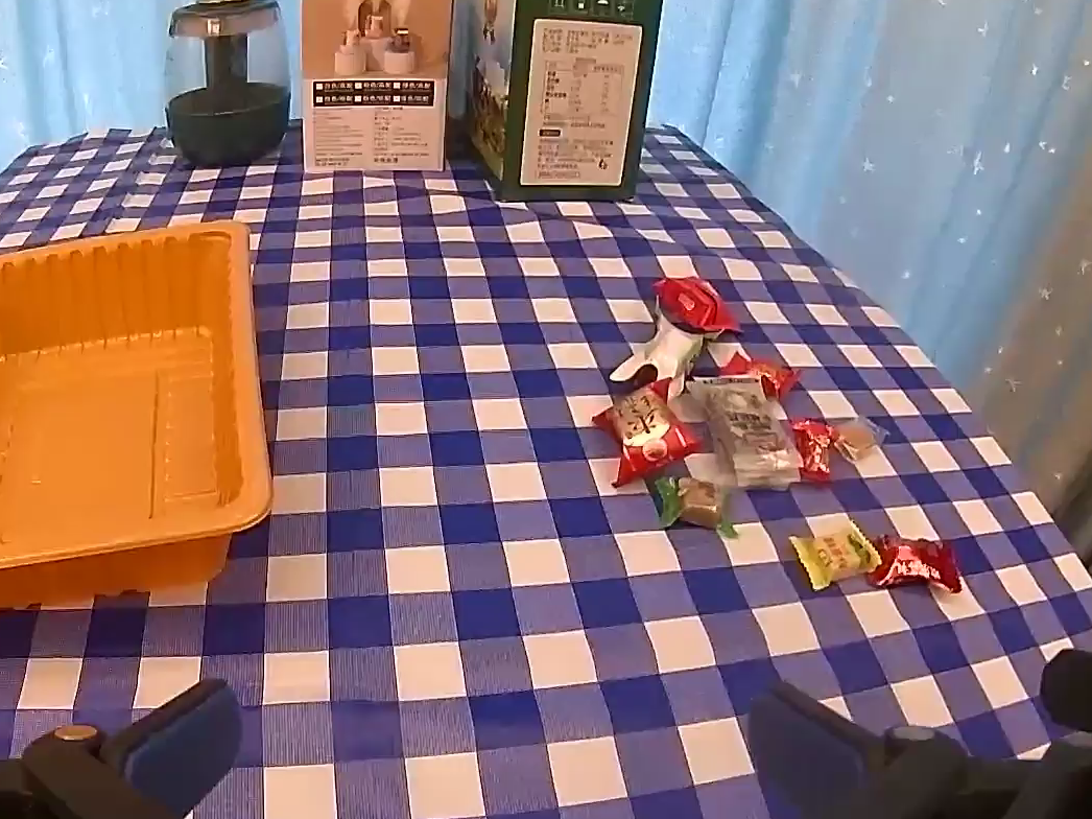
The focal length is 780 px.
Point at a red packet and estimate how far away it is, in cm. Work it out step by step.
Location: (775, 375)
Edge pixels: (723, 364), (793, 385)
Span in pixels = √((793 − 723)² + (385 − 364)²) = 73 px
True span ≈ 4.7 cm
Distance from the camera = focal length × true span ÷ span in pixels = 780 × 4.7 ÷ 73 = 50.2 cm
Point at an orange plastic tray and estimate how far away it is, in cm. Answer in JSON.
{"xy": [67, 437], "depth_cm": 40.2}
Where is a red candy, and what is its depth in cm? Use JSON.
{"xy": [653, 437], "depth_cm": 40.1}
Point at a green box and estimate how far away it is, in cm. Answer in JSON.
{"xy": [554, 50], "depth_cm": 55.8}
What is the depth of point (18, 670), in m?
0.297
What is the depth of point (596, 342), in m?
0.508
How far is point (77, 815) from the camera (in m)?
0.068
